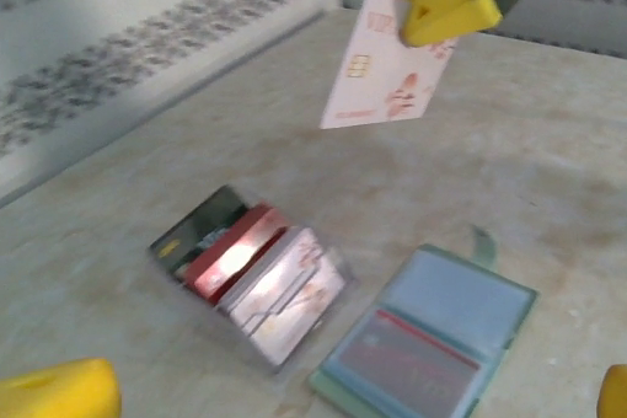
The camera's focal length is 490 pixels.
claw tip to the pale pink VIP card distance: 15 centimetres
